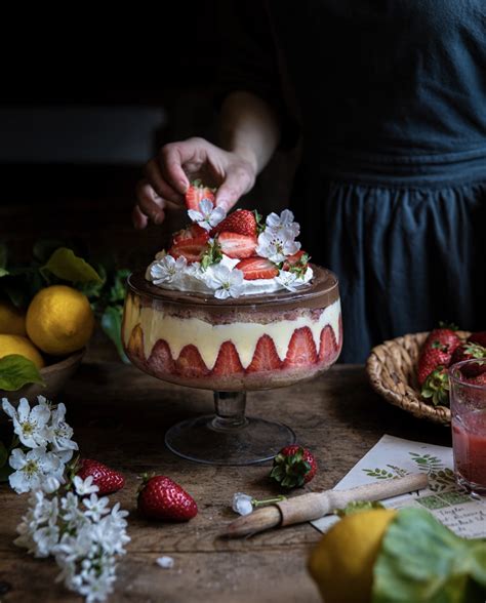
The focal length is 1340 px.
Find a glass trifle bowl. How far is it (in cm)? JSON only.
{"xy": [233, 357], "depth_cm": 111.9}
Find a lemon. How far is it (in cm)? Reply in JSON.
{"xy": [59, 320], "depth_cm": 123.0}
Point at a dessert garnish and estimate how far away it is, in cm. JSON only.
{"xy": [232, 250], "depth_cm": 114.4}
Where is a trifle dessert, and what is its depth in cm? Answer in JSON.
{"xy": [233, 304], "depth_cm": 110.6}
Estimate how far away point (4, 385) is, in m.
1.14
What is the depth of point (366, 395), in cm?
131.8
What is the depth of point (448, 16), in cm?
133.2
